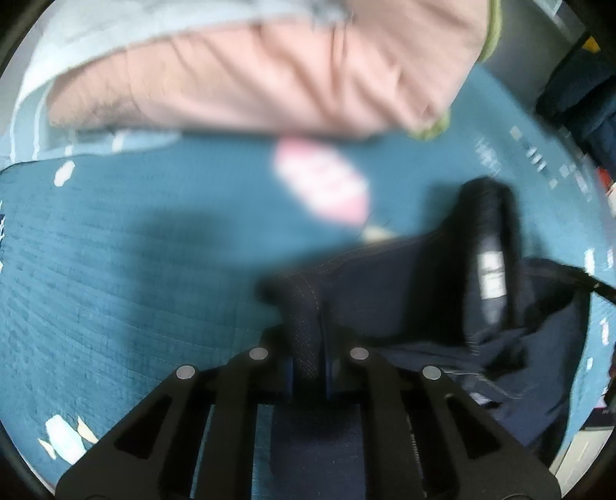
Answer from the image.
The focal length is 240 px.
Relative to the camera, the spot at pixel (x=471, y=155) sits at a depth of 250 mm.
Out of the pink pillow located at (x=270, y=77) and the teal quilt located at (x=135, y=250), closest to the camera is the pink pillow.
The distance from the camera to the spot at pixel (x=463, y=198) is 194 mm.
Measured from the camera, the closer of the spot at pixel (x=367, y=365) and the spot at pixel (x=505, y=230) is the spot at pixel (x=367, y=365).
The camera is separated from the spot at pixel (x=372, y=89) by 136 mm.
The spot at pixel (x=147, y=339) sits 138 mm from the camera.
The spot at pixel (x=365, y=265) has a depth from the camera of 176 mm.
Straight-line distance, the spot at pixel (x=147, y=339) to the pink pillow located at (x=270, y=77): 213 mm.
